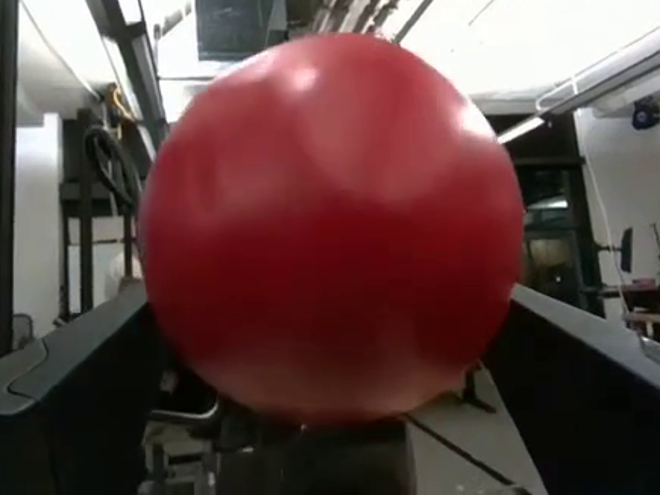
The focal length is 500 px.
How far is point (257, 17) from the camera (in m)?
2.94
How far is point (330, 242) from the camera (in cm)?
7.2
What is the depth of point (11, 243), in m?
0.54
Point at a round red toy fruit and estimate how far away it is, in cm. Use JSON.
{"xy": [333, 213], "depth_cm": 7.1}
